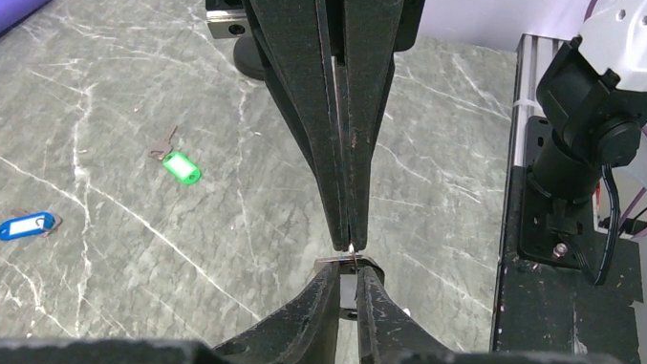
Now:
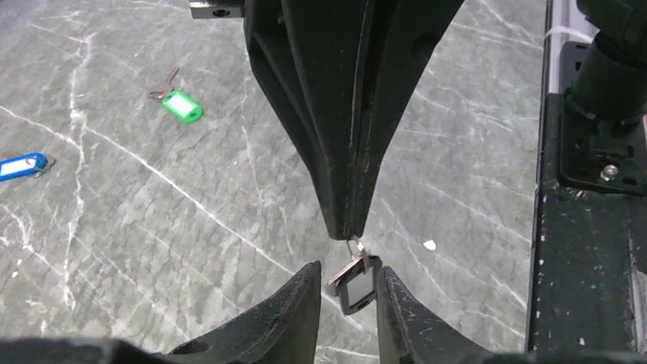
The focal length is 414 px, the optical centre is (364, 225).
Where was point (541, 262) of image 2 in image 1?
[500, 331]
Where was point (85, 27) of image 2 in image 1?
[85, 76]
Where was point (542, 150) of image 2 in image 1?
[505, 222]
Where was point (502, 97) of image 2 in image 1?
[473, 169]
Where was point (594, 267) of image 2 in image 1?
[544, 336]
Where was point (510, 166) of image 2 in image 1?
[477, 238]
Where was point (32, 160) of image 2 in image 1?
[40, 220]
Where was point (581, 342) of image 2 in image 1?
out of view
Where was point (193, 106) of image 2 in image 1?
[192, 168]
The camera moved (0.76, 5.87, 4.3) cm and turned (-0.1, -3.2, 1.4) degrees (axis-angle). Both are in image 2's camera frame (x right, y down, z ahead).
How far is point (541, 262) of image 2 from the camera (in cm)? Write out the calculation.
In image 1: (500, 331)
Lens distortion: small
With the camera's turn undone = (500, 331) rotated by (0.1, 3.2, -1.4) degrees = (529, 329)
Shift in y = 329 - 262 = 67 px
Pixels from centre = 329 - 225 = 104 px
Depth = (focal length × move down - pixels from centre × move ahead) / shift = (414 × 5.87 - 104 × 4.3) / 67 = (2430.18 - 447.2) / 67 = 1982.98 / 67 = 29.6 cm
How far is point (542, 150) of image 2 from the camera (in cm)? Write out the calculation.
In image 1: (505, 222)
Lens distortion: small
With the camera's turn undone = (505, 222) rotated by (0.1, 3.2, -1.4) degrees = (531, 217)
Shift in y = 217 - 150 = 67 px
Pixels from centre = 217 - 225 = -8 px
Depth = (focal length × move down - pixels from centre × move ahead) / shift = (414 × 5.87 - (-8) × 4.3) / 67 = (2430.18 - (-34.4)) / 67 = 2464.58 / 67 = 36.8 cm
